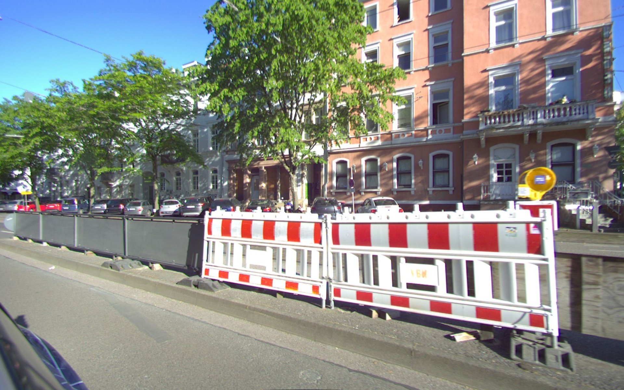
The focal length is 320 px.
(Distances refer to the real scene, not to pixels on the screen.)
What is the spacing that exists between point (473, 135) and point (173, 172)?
2789cm

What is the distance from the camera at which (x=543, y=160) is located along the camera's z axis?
16.6 meters

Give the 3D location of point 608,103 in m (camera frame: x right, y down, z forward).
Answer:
(14.21, -4.14, 15.31)

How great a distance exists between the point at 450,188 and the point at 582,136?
21.4 feet

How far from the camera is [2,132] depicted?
114 feet

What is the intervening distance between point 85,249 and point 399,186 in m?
17.8

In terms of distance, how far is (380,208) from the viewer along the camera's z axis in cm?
1608

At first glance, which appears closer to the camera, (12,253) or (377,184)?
(12,253)

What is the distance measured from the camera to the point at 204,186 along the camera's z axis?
3115 centimetres

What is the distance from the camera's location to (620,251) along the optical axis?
244 cm

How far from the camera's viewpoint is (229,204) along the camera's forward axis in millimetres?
21165

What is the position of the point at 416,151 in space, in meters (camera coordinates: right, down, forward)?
(6.95, -2.63, 20.69)

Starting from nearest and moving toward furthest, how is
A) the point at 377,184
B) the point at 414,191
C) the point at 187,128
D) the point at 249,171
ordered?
the point at 414,191 → the point at 377,184 → the point at 249,171 → the point at 187,128

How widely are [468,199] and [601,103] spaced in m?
7.21

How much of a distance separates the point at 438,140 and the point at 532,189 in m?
5.68

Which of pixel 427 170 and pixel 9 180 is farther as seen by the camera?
pixel 9 180

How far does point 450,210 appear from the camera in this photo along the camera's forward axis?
19.6m

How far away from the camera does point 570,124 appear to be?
50.9 feet

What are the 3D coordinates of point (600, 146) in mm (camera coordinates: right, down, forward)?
(13795, -2177, 15244)

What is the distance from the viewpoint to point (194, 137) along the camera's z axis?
32664 mm

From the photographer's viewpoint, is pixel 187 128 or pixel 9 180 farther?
pixel 9 180

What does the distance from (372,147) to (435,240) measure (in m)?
11.8

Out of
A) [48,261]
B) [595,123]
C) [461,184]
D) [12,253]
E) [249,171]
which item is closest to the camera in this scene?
[48,261]
